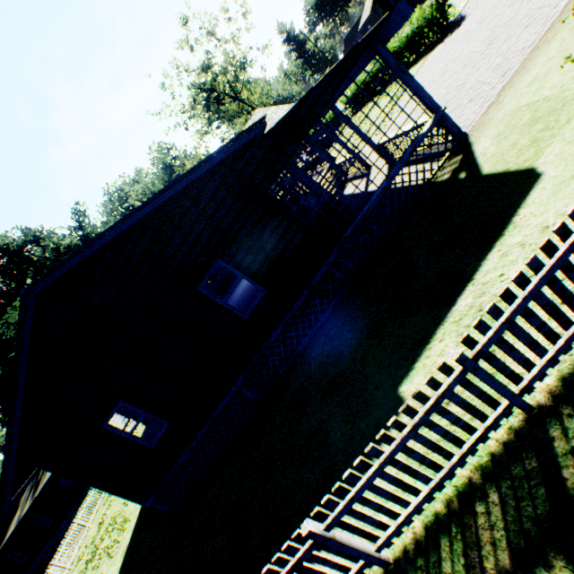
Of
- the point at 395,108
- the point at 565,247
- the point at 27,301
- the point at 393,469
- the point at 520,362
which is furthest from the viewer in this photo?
the point at 395,108

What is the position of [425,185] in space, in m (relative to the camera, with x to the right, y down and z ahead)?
(3.87, -2.85, 8.02)

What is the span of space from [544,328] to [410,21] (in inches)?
870

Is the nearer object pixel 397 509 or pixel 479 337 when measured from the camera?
pixel 397 509

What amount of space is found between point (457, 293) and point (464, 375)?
245 centimetres

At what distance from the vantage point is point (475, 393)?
122 inches

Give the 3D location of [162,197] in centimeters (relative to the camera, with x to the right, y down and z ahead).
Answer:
(-284, -204, 657)

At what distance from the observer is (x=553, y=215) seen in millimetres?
4312

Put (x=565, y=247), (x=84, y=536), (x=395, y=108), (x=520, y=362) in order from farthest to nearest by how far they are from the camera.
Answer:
1. (x=84, y=536)
2. (x=395, y=108)
3. (x=520, y=362)
4. (x=565, y=247)

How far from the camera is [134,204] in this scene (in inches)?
3105

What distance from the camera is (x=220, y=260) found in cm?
762

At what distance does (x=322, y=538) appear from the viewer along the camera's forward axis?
3.20 m

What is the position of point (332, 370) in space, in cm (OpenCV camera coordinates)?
(107, 199, 680)

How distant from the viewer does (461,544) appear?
3.04 meters

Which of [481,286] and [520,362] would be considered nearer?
[520,362]

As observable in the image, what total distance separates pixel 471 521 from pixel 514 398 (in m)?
1.40

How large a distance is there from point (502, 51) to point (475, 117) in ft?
10.2

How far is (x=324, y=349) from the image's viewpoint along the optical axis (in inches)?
302

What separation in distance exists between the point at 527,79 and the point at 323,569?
10576mm

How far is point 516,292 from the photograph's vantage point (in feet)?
13.5

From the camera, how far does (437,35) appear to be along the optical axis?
55.6 ft

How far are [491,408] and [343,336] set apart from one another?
4.14m
